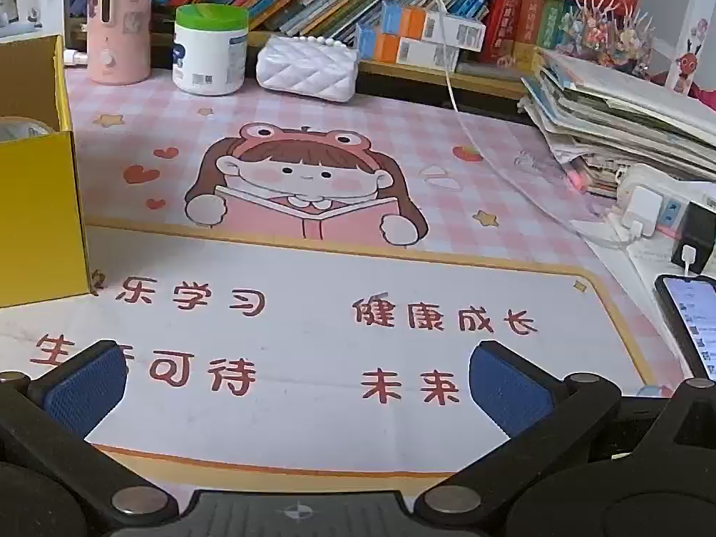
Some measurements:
Q1. Which way must the green lid move to reach the white quilted pouch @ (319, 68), left or right?
A1. Right.

Q2. To reach the phone in this image, which way should the white quilted pouch go vertically?
A2. Down.

Q3. Across the image, toward the green lid, which way does the phone need to go? Left or right?
A3. Left.

Q4. When the white quilted pouch is moved over to the phone, does it end up farther from the camera or closer to it?
A4. Closer.

Q5. The green lid is fixed in place. Closer to the camera or farther from it: which way does the phone have to go to reach it?
A5. Farther.

Q6. Up or down in the image: which way must the phone move to reach the green lid?
A6. Up.

